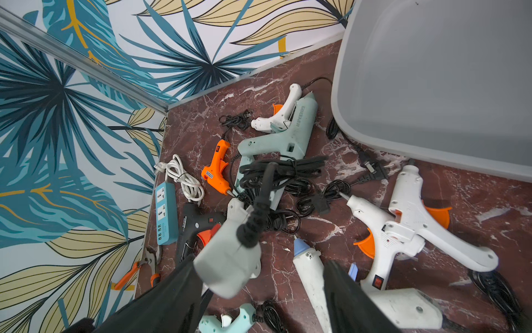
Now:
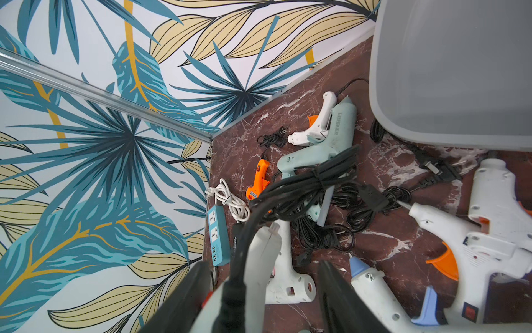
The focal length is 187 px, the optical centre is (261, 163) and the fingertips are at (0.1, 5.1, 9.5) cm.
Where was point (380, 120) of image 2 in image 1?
[337, 120]
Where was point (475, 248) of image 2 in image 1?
[389, 233]
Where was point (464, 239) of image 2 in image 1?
[383, 227]
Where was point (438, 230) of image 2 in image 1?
[366, 219]
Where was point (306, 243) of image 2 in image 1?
[256, 225]
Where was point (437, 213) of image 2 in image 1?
[367, 205]
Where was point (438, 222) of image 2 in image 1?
[367, 212]
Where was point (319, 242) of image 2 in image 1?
[270, 224]
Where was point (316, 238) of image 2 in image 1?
[267, 221]
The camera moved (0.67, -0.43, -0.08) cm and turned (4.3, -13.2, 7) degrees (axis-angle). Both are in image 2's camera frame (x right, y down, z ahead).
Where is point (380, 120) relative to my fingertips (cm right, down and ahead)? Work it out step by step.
Same point in image 1: (337, 120)
Lens distortion: small
Corrected for the turn = (337, 120) rotated by (-4.3, 13.2, -7) degrees = (385, 117)
Shift in x = 385 - 380 = 5 px, too small to triangulate
Depth by eye: about 24.8 cm
Right of the camera: about 15.8 cm
Down from the camera: about -5.4 cm
Offset = (right, down, depth) - fingertips = (15.8, -5.4, 24.8) - (0.1, 5.1, 9.5) = (15.7, -10.5, 15.3) cm
Is that point where the fingertips would close? no
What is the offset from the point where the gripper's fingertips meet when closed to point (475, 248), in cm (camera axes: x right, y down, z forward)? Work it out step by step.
Same point in image 1: (389, 233)
Lens distortion: small
Corrected for the turn = (389, 233) rotated by (-4.3, 13.2, -7) degrees = (484, 244)
Shift in x = 484 - 475 = 9 px, too small to triangulate
Depth by eye: about 19.7 cm
Right of the camera: about 22.7 cm
Down from the camera: about 8.3 cm
Offset = (right, down, depth) - fingertips = (22.7, 8.3, 19.7) - (0.1, 5.1, 9.5) = (22.6, 3.2, 10.2) cm
Is that point where the fingertips would close? no
